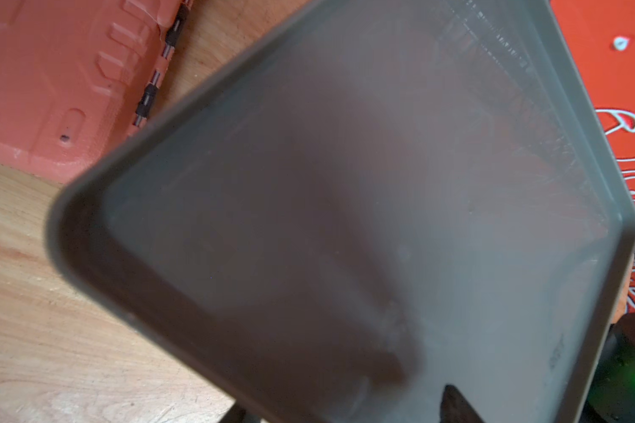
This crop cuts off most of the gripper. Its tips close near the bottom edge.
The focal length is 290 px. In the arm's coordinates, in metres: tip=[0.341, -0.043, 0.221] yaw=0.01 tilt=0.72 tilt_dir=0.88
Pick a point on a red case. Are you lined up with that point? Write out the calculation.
Red case: pixel (50, 63)
Spot straight below the gripper: (349, 401)
Gap right in the image ≈ -0.122 m
Gap up in the image ≈ 0.154 m
Image right, in the arm's axes = (cos(yaw), sin(yaw)) = (cos(0.01), sin(0.01)) = (1.000, 0.010)
Image up, in the arm's axes = (-sin(yaw), cos(yaw)) = (-0.010, 1.000)
Move = gap right * image right + gap up * image up = -0.122 * (1.000, 0.010) + 0.154 * (-0.010, 1.000) = (-0.124, 0.153) m
Target = tip + move = (0.341, -0.043) + (-0.124, 0.153) = (0.217, 0.110) m
Distance to move = sqrt((-0.124)^2 + 0.153^2) = 0.197 m
Lined up (within 0.02 m)? 0.197 >= 0.02, so no
